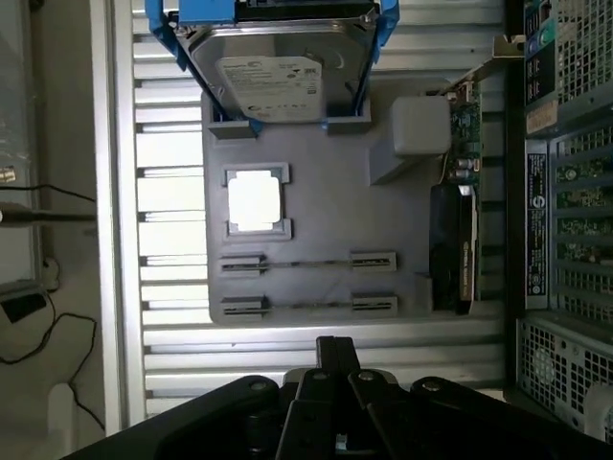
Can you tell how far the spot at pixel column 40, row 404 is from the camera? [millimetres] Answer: about 1215 millimeters
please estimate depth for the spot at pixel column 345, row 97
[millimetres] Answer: about 269 millimeters
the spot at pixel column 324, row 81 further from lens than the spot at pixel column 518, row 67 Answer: no
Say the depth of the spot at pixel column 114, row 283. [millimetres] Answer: about 337 millimeters
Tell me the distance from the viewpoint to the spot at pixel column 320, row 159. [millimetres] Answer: about 325 millimeters
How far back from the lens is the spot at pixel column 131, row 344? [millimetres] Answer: about 339 millimeters
